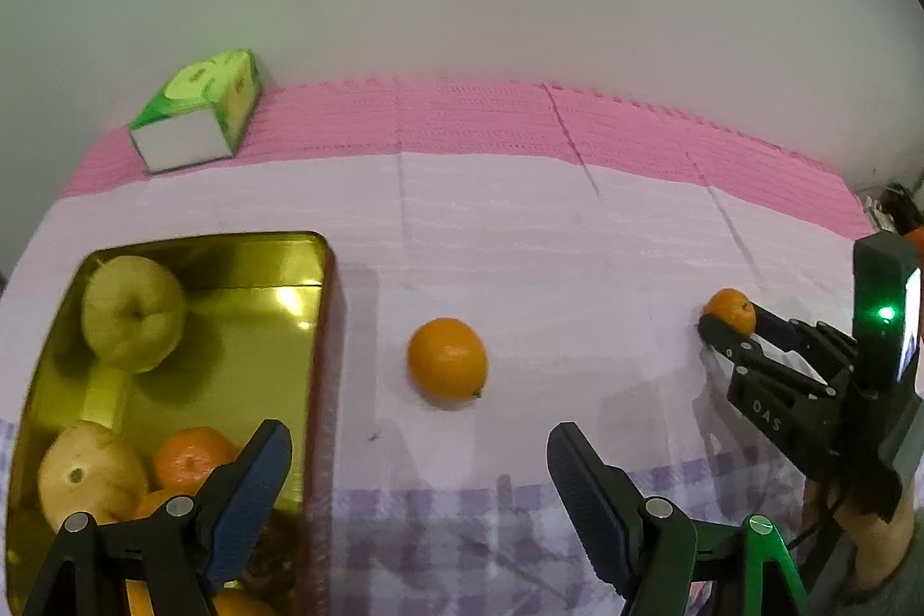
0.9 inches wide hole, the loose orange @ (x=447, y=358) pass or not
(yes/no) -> No
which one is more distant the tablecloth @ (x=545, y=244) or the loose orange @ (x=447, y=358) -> The tablecloth
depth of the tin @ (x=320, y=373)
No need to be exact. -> 15 centimeters
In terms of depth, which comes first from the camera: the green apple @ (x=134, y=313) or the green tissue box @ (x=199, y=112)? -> The green apple
